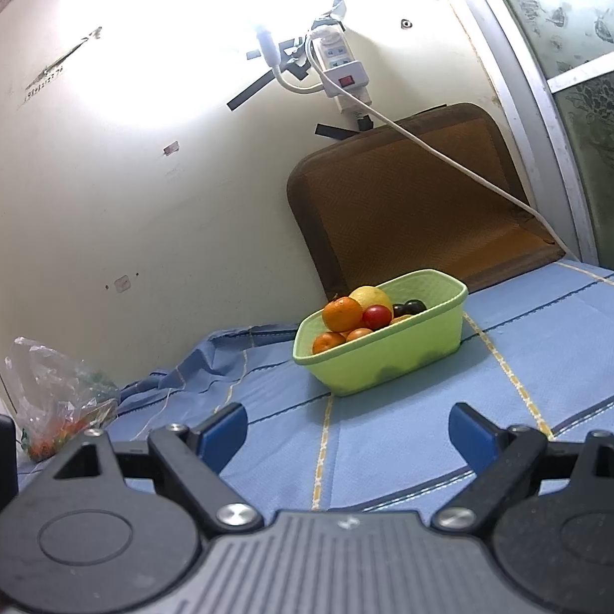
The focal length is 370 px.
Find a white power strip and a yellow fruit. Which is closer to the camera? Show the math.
White power strip: at (343, 63), depth ≈ 48.1 cm
Yellow fruit: at (371, 298), depth ≈ 40.7 cm
Depths: 40.7 < 48.1
Closer to the camera: yellow fruit
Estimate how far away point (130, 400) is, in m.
0.598
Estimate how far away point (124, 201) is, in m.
0.562
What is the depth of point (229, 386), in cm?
49.6
